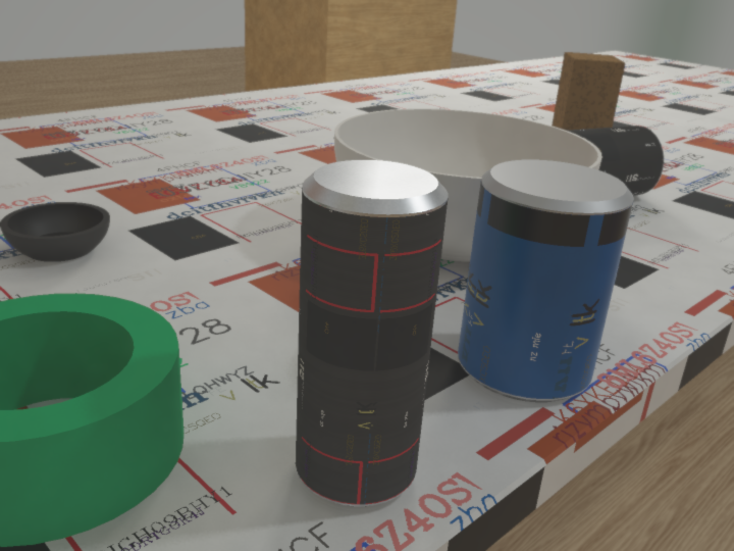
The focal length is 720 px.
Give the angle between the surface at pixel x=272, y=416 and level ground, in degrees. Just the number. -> 0
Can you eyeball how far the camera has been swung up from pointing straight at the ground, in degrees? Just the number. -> 65
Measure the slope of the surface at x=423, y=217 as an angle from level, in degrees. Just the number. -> 89
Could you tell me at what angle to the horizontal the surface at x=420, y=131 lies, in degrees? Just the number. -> 79
